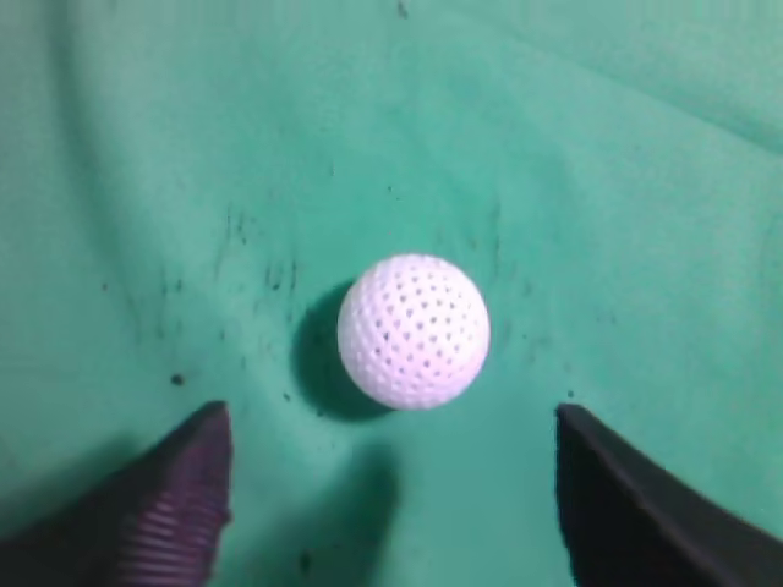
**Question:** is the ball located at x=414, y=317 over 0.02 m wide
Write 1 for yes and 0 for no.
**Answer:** 1

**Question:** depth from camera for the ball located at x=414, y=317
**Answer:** 15.0 cm

